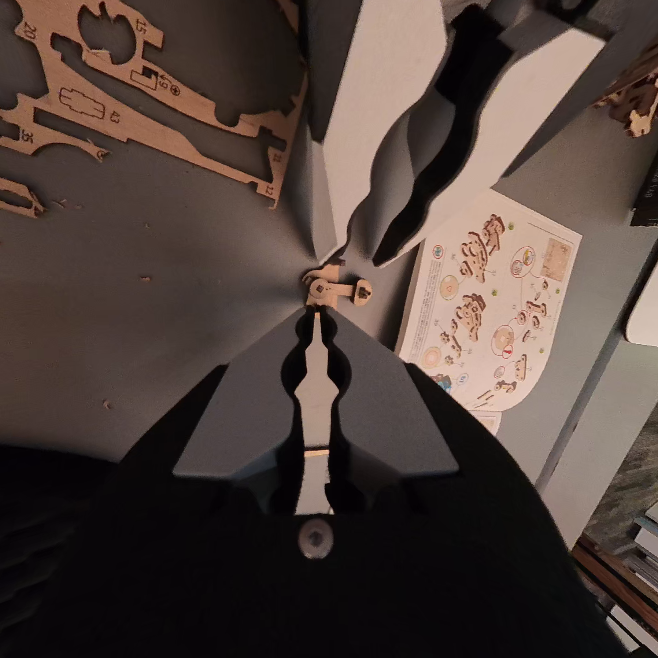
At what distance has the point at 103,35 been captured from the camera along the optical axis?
4.00 inches

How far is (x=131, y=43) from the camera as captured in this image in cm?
10.5

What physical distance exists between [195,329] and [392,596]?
131 mm

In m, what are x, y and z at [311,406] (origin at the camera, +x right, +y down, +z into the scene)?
(-0.012, 0.050, 0.184)

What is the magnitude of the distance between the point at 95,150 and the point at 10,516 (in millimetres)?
153

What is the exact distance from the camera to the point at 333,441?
0.08 metres

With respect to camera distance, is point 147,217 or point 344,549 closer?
point 344,549

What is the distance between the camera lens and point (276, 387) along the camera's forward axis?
3.38 inches

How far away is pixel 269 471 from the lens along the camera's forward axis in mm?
68

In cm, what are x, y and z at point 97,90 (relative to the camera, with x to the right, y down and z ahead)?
(-8.1, -8.3, 10.2)

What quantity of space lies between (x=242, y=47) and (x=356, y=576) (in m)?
0.17

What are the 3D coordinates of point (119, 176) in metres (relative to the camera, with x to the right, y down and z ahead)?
(-0.083, -0.060, 0.115)

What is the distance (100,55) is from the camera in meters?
0.10

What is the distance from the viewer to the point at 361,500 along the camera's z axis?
0.702 feet

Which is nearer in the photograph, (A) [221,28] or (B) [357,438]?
(B) [357,438]

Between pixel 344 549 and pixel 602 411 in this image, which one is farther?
pixel 602 411

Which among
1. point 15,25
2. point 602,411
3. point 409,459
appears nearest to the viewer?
point 409,459

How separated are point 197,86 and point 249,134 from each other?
24 millimetres

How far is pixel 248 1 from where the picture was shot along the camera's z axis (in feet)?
0.37

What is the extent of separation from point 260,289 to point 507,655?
14.0 cm

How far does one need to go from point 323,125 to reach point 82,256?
0.11 meters

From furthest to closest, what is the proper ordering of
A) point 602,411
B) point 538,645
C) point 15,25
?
point 602,411, point 15,25, point 538,645

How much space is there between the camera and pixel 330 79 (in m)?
0.08
